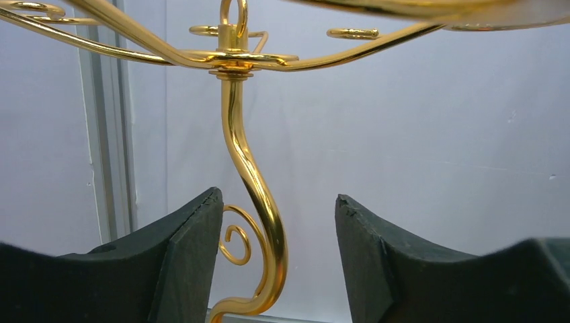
Out of the point at [396, 25] and the point at [212, 167], which is closer in?
Out of the point at [396, 25] and the point at [212, 167], closest to the camera is the point at [396, 25].
Say the depth of the point at [55, 190]. Give it in centimeters. Roughly is fine.
From the viewpoint of this photo, the point at [55, 190] is 30cm away.
Between the point at [393, 171] and the point at [191, 190], how far is it? Give it in centimeters. Roughly is fine.
The actual distance between the point at [191, 190] and the point at [393, 171] is close to 24cm.
Please tell me the depth of the point at [119, 116] as seen from the camera. Give it in centimeters. Roughly is fine.
Seen from the camera, the point at [119, 116] lies at a depth of 31cm.
How far would I have to move to get from the point at [396, 25] to the point at [357, 291] in a straight line? Give it in centimeters. Roughly is fine.
Measured point to point, the point at [396, 25] and the point at [357, 291] are 27cm apart.
I need to know: is the point at [191, 190] nearer the camera than the point at [357, 291] is? Yes or no?
No.
